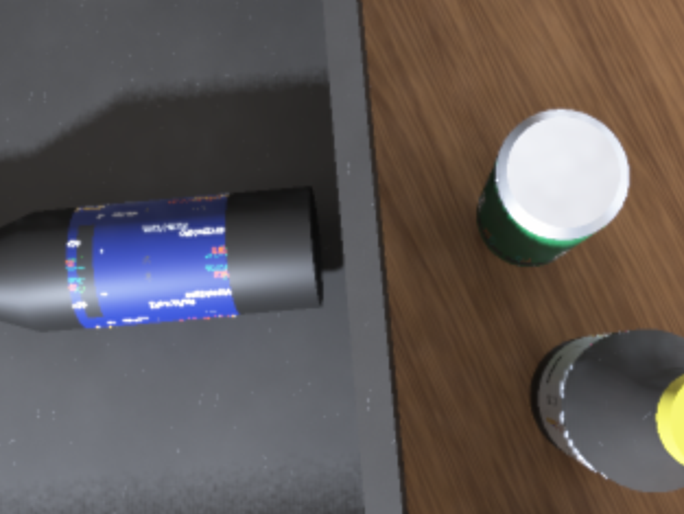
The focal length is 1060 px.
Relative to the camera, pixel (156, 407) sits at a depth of 551 millimeters.
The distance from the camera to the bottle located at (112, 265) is 499 millimeters.
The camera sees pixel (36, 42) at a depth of 574 millimeters.
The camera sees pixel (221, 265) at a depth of 496 millimeters.
